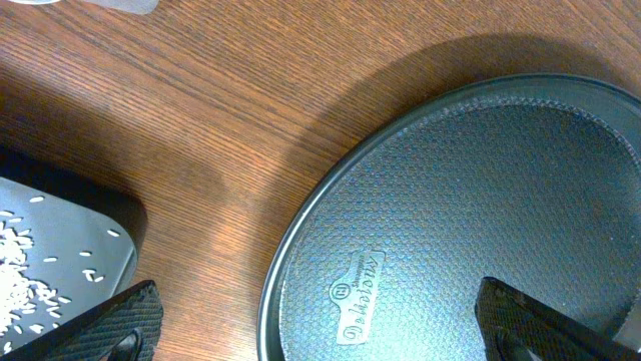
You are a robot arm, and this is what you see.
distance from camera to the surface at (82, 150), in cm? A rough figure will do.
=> 19 cm.
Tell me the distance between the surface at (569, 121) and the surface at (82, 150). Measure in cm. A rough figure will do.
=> 32 cm.
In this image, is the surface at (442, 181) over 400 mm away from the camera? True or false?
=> False.
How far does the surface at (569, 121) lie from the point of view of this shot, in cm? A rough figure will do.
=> 23 cm.
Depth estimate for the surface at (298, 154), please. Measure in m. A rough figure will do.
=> 0.21 m.
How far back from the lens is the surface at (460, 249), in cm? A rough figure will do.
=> 25 cm.
